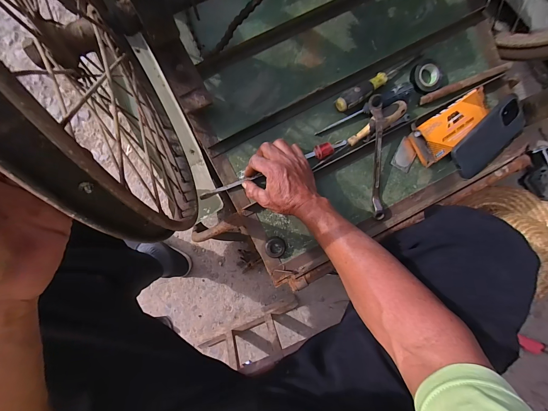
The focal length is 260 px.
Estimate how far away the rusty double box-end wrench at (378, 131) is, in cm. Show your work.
Edge pixels: (374, 94), (379, 220)
Physical size parallel to the image plane: about 23.1 cm
Size in pixels = sqrt((379 - 374)^2 + (220 - 94)^2) = 126 px
Distance = focal length * physical size / size in pixels = 260 * 23.1 / 126 = 47.7 cm
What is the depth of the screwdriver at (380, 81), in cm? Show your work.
Edge pixels: (334, 102), (415, 58)
Physical size parallel to the image plane: about 16.8 cm
Size in pixels = sqrt((415 - 334)^2 + (102 - 58)^2) = 92 px
Distance = focal length * physical size / size in pixels = 260 * 16.8 / 92 = 47.5 cm
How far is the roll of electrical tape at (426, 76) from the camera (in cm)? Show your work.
Edge pixels: (413, 85), (440, 68)
Physical size parallel to the image plane: about 6.0 cm
Size in pixels = sqrt((440 - 413)^2 + (85 - 68)^2) = 32 px
Distance = focal length * physical size / size in pixels = 260 * 6.0 / 32 = 48.8 cm
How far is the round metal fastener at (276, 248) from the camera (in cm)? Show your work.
Edge pixels: (275, 236), (275, 258)
Physical size parallel to the image plane: about 4.2 cm
Size in pixels = 258 - 236 = 22 px
Distance = focal length * physical size / size in pixels = 260 * 4.2 / 22 = 49.6 cm
